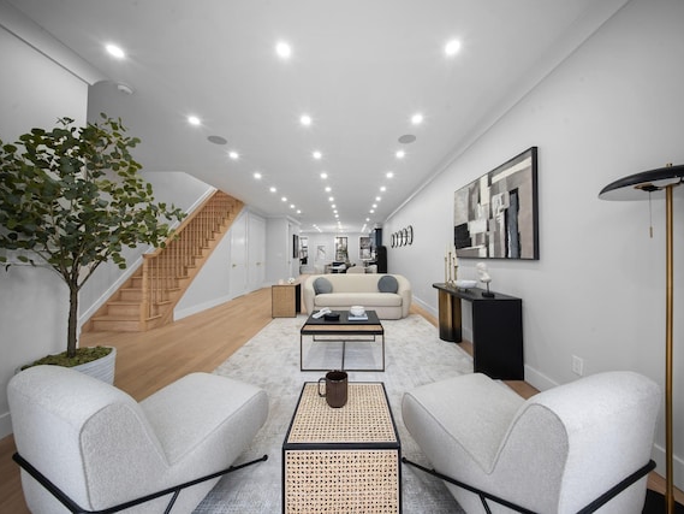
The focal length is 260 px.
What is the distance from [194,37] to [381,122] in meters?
1.92

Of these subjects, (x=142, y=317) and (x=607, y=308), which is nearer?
(x=607, y=308)

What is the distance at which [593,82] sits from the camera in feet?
5.86

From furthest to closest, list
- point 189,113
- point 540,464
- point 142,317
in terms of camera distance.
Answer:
1. point 142,317
2. point 189,113
3. point 540,464

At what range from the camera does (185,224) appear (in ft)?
18.1

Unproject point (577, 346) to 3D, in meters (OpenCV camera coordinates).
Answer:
(1.83, 0.69, 1.93)

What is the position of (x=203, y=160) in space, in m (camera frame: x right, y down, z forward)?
(-2.27, -1.59, 4.31)

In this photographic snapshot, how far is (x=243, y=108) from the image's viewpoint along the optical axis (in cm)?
280

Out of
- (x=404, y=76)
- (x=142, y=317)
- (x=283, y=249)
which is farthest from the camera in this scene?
(x=283, y=249)

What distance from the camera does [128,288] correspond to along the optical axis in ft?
15.6

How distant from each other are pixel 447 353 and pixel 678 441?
73.2 inches

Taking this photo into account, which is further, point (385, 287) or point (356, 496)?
point (385, 287)

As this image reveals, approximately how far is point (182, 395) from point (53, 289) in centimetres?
157

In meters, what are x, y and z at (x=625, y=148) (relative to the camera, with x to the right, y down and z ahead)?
(1.82, -0.69, 1.59)

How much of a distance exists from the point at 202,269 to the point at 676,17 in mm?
6623

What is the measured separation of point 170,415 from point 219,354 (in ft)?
6.79

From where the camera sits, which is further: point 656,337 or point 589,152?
point 589,152

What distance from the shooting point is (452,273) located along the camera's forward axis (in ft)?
12.8

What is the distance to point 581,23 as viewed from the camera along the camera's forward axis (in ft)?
5.65

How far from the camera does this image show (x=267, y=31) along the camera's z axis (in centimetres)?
184

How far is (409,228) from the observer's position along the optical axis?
6890 millimetres

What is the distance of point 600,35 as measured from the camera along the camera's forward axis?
173cm

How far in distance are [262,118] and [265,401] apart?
9.49 ft
